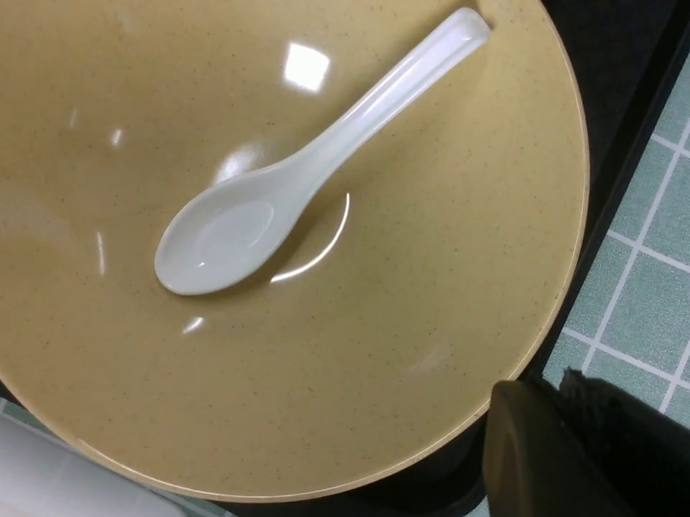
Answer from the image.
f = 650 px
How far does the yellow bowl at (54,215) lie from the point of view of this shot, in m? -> 0.254 m
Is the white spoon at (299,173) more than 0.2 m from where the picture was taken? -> yes
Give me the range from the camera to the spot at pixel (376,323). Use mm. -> 264 mm
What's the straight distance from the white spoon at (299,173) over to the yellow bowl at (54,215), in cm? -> 10.0 cm
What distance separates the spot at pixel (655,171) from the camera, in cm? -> 30.5 cm
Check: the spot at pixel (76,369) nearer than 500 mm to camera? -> yes
